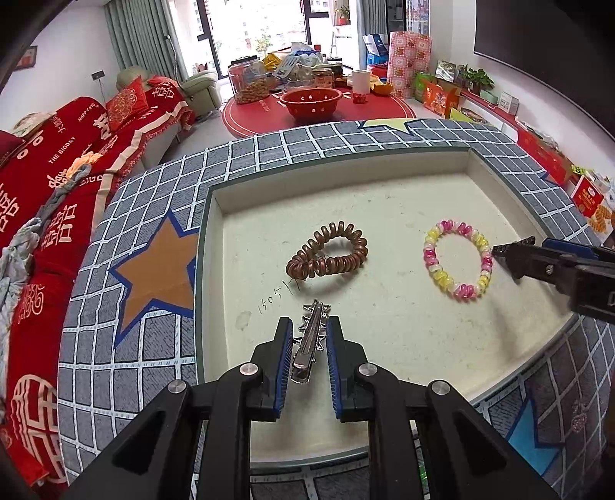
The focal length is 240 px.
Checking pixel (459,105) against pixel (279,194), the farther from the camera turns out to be pixel (459,105).
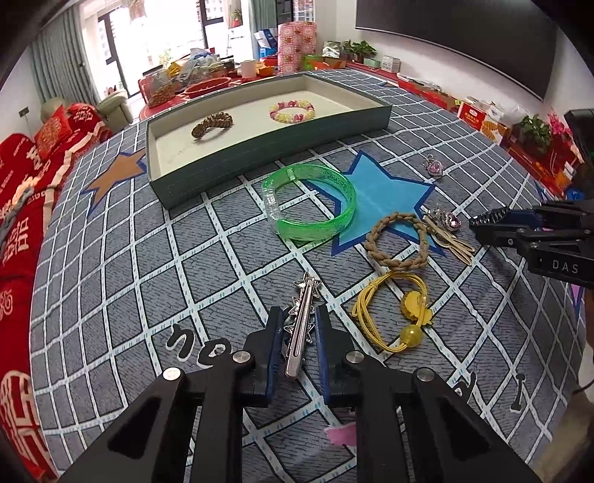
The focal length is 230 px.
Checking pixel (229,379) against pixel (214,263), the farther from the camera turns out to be pixel (214,263).
